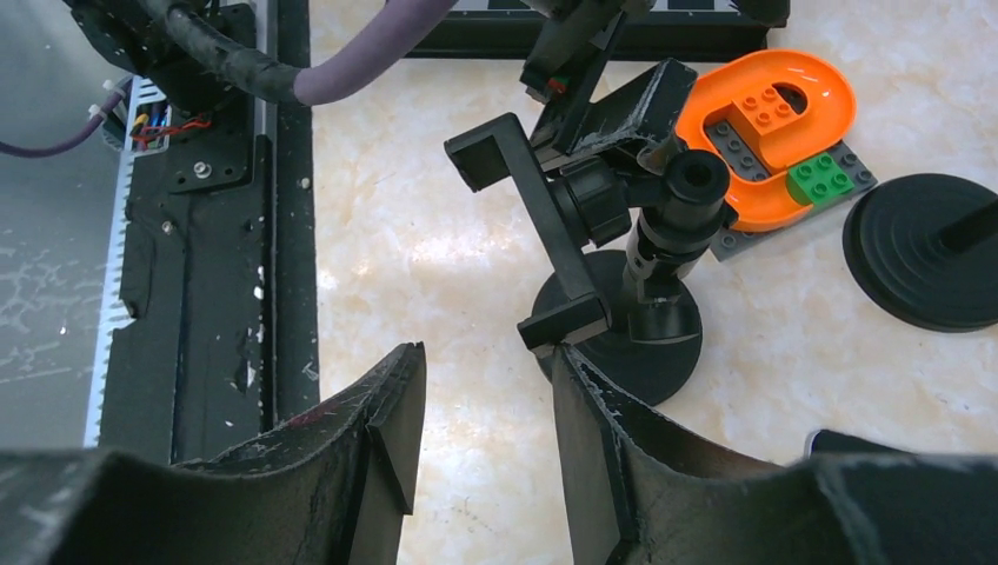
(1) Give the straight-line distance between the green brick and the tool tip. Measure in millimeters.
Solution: 307 millimeters
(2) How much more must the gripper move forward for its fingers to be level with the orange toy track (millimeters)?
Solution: 234 millimeters
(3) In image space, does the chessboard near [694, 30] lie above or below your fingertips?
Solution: Above
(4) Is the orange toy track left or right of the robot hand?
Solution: Right
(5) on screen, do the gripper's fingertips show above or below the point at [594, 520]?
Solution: Above
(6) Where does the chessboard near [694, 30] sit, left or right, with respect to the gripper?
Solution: Right
